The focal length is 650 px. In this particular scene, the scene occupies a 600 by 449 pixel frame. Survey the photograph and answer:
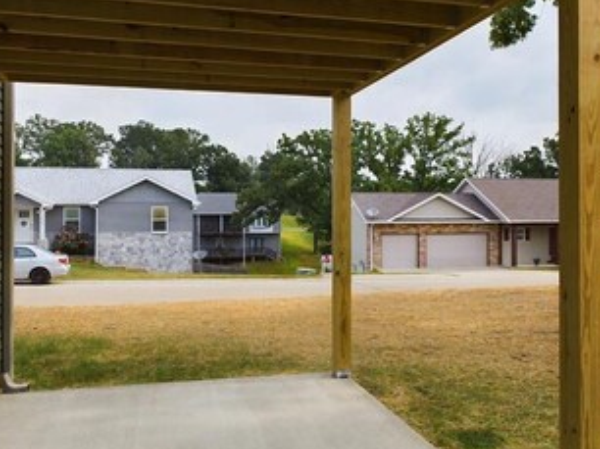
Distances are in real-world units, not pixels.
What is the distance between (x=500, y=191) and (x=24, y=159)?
39.6m

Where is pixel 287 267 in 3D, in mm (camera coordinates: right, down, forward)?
(-470, 1768, 27810)

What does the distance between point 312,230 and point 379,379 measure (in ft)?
83.7

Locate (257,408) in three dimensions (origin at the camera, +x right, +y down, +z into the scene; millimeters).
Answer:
(-288, 1309, 4799)

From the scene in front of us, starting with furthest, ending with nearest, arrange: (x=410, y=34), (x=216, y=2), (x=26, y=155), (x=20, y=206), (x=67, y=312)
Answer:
(x=26, y=155) > (x=20, y=206) > (x=67, y=312) > (x=410, y=34) > (x=216, y=2)

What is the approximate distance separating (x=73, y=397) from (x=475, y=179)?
26541 mm

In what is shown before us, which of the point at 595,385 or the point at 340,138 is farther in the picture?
the point at 340,138

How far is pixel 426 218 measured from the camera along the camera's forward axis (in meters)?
27.0

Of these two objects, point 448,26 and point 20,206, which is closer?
point 448,26

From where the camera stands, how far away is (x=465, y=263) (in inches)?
1087

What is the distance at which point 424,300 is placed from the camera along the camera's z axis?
40.3 ft

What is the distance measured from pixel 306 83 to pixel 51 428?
10.0ft

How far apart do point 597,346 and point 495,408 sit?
9.25ft

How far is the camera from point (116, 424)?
4532 mm

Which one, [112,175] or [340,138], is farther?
[112,175]

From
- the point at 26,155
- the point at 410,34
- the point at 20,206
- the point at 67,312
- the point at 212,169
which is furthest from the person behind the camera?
the point at 26,155

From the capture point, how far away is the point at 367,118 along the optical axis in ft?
120

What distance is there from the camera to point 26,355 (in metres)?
7.53

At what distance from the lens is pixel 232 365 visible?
6.78 metres

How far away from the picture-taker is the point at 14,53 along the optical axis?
4.54 m

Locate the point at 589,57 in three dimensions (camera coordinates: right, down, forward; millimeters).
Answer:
(1076, -619, 2308)

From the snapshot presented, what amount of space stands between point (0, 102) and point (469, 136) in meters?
33.5

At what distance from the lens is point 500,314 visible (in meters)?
9.93
